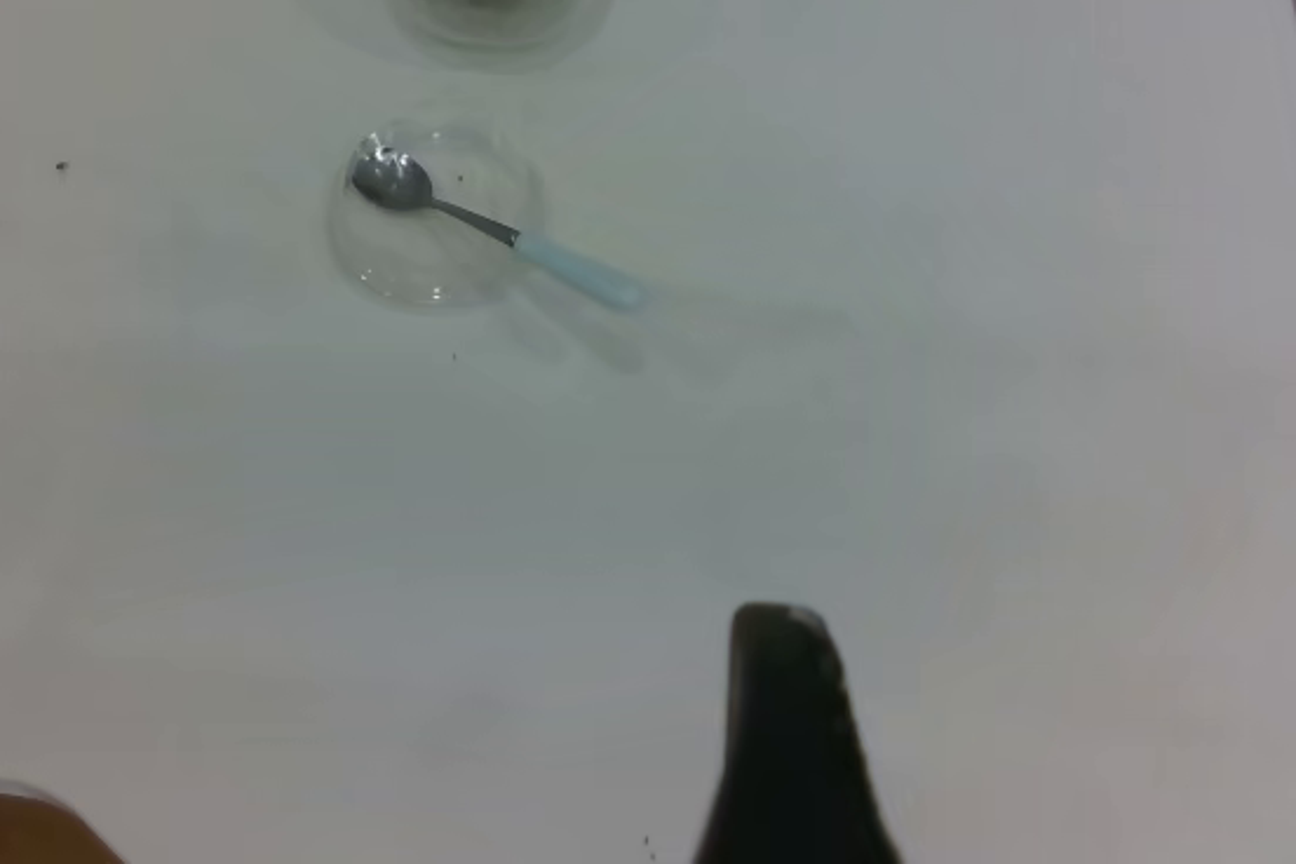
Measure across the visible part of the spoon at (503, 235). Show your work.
Physical span ≈ 13.0 cm
Opposite edges: (356, 162), (641, 305)
Span in pixels = sqrt((641 - 356)^2 + (305 - 162)^2) = 319 px
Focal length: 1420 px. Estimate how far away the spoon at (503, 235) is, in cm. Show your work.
Depth = focal length * physical span / span in pixels = 1420 * 13.0 / 319 = 57.9 cm
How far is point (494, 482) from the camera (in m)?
0.51
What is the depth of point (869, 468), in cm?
50.9
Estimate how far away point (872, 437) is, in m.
0.52
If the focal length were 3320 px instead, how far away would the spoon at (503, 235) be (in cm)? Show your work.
Depth = focal length * physical span / span in pixels = 3320 * 13.0 / 319 = 135.3 cm
